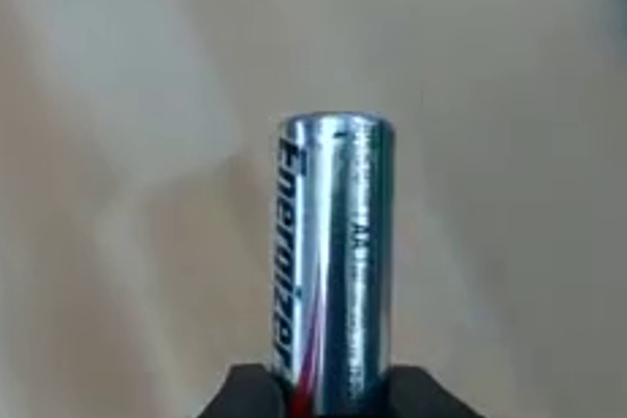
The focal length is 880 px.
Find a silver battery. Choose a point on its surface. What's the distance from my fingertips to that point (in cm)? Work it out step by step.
Where the fingertips would meet: at (337, 415), depth ≈ 11.0 cm
Silver battery: at (335, 145), depth ≈ 9.5 cm
Forward = object depth - fingertip depth = 9.5 - 11.0 = -1.5 cm
Right of the fingertips ≈ -0.2 cm
Down from the fingertips ≈ -3.2 cm
Total distance = √(forward² + right² + down²) = √((-1.5)² + (-0.2)² + (-3.2)²) = 3.5 cm
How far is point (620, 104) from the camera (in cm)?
24.3
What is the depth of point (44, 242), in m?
0.251
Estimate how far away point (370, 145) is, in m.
0.095
